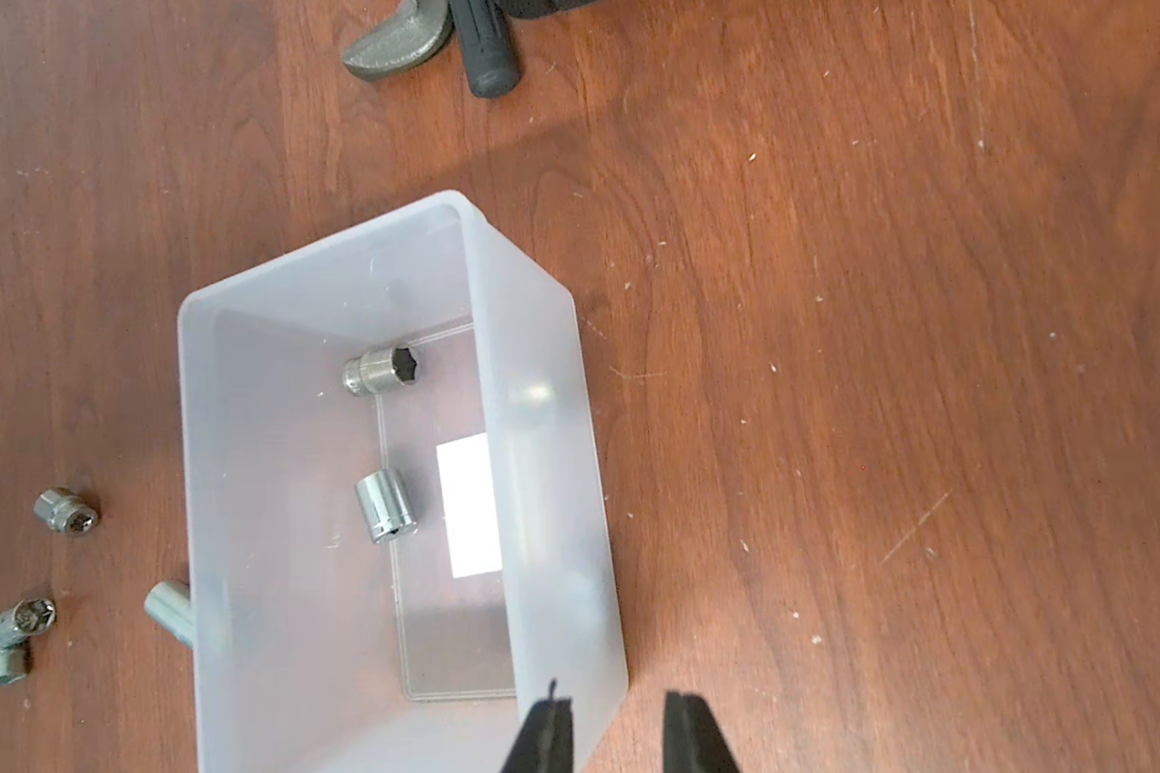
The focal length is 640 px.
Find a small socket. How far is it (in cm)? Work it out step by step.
Location: (383, 370)
Edges: (343, 378), (415, 364)
Size in pixels = √((415 − 343)² + (378 − 364)²) = 73 px
True size ≈ 2.8 cm
Depth = focal length × true size / size in pixels = 640 × 2.8 / 73 = 24.5 cm
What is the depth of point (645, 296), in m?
0.216
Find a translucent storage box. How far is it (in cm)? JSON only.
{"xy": [378, 663], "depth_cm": 23.2}
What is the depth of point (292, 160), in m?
0.290
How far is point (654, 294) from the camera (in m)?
0.215
